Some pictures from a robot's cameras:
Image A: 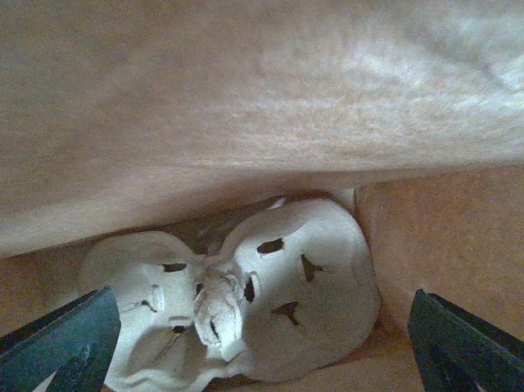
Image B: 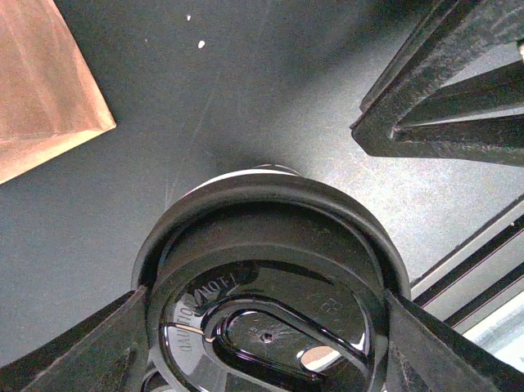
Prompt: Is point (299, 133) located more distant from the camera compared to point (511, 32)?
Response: Yep

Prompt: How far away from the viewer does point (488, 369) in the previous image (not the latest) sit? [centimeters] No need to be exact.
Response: 6

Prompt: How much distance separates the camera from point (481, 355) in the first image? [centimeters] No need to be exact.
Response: 6

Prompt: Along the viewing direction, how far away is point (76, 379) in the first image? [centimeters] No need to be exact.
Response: 8

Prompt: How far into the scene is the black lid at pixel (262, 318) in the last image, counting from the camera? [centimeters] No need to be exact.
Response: 9

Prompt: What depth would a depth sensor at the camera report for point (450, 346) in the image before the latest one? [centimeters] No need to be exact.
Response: 7

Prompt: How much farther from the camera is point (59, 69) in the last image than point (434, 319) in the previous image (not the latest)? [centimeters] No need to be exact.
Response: 10

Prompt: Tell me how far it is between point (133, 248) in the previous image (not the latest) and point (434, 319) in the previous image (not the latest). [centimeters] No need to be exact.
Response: 17

